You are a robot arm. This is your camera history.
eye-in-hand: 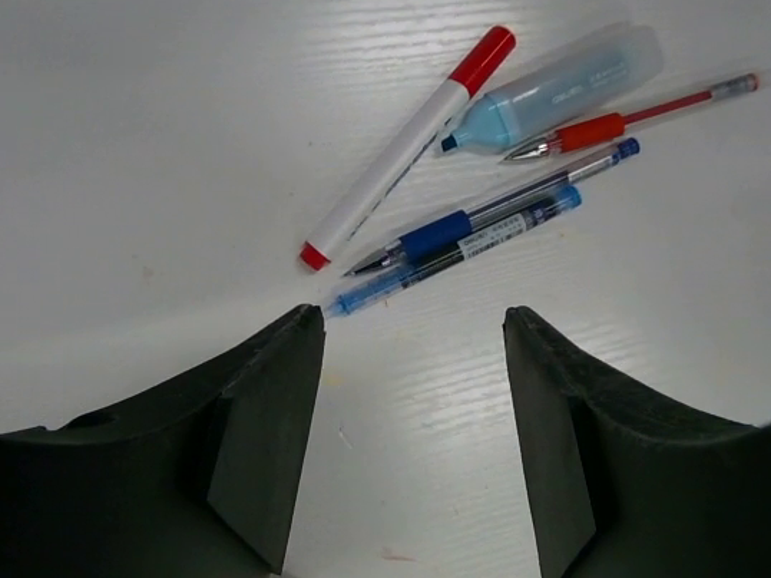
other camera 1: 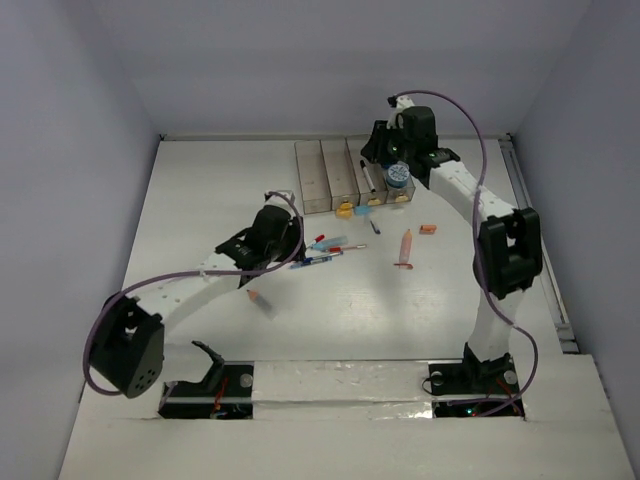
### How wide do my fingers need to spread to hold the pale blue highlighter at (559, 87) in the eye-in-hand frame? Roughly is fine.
2 cm

